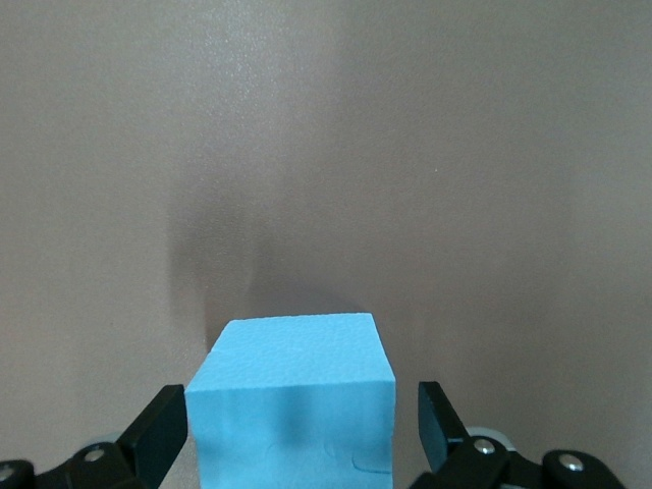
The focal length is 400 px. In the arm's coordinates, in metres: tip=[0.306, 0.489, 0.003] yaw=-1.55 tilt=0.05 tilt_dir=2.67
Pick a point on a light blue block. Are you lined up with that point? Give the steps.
Light blue block: at (290, 397)
Where the gripper would land: (302, 389)
Error right in the picture ≈ 0.001 m
Error up in the picture ≈ 0.025 m (measured in the arm's xy plane; from this camera angle, the point appears below the landing spot)
Picture right, in the arm's axes = (cos(yaw), sin(yaw)) = (cos(-1.55), sin(-1.55)) = (0.021, -1.000)
Picture up, in the arm's axes = (-sin(yaw), cos(yaw)) = (1.000, 0.021)
Move = error right × picture right + error up × picture up = 0.001 × (0.021, -1.000) + 0.025 × (1.000, 0.021) = (0.025, 0.000) m
Target = tip + move = (0.306, 0.489) + (0.025, 0.000) = (0.331, 0.489) m
Length of the move = √(0.025² + 0.000²) = 0.025 m
Lined up (within 0.02 m)? 0.025 ≥ 0.02, so no
